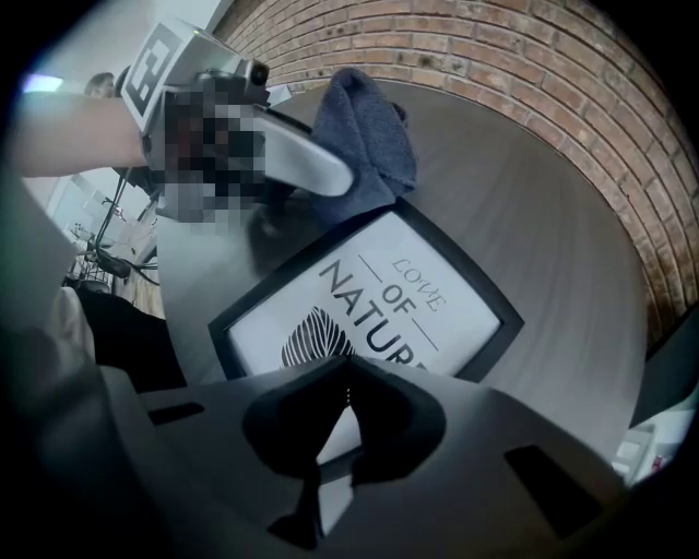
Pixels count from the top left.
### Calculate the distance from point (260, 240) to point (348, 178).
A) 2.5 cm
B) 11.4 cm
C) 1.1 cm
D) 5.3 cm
B) 11.4 cm

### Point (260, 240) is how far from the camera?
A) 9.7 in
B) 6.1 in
B) 6.1 in

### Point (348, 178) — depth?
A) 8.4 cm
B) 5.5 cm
A) 8.4 cm

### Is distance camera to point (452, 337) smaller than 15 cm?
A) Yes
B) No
A) Yes

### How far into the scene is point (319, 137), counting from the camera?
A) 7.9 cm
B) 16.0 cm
A) 7.9 cm

